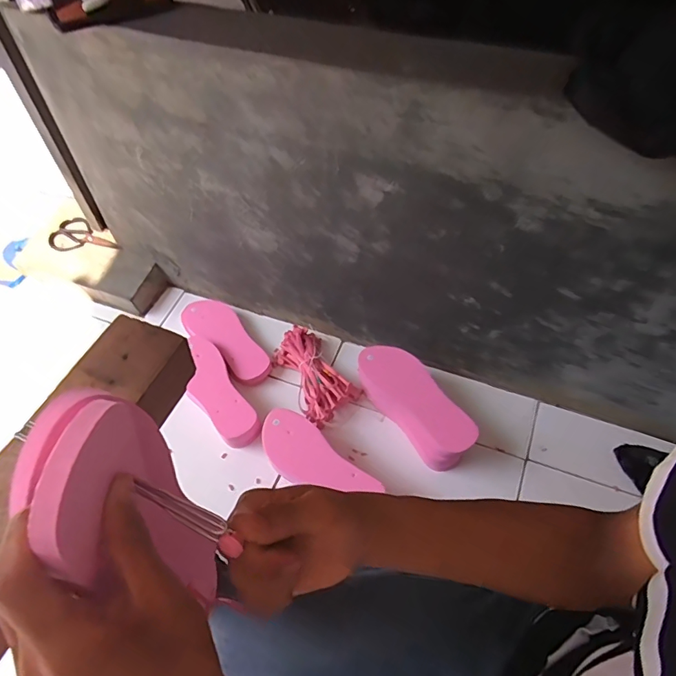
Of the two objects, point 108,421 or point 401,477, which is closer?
point 108,421

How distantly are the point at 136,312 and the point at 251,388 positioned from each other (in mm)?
333

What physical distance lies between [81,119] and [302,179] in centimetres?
40.3

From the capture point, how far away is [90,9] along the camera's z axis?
2.155ft

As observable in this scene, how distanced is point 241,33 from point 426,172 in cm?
33.9

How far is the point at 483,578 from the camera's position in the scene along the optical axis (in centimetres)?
36.4

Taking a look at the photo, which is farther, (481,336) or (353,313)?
(353,313)

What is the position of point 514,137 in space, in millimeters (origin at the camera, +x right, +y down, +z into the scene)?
(201, -227, 573)

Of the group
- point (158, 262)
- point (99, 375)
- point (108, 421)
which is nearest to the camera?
point (108, 421)

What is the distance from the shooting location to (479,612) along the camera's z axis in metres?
0.414

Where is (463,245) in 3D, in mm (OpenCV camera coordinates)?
(182, -134, 718)

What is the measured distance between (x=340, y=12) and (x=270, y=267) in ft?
2.846

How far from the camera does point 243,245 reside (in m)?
0.899

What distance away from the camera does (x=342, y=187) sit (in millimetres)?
725

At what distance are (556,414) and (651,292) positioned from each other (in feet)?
0.976

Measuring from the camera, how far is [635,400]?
0.804m

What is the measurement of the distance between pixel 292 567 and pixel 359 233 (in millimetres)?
606

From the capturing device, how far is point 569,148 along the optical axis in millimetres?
551

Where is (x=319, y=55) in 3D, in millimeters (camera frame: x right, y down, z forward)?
(-28, -395, 701)

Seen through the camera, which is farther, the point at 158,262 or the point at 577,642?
the point at 158,262

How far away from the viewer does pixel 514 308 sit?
0.761 metres

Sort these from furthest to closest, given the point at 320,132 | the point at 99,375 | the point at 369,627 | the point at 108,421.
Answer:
the point at 320,132
the point at 369,627
the point at 99,375
the point at 108,421

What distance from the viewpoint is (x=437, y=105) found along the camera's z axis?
1.902 ft
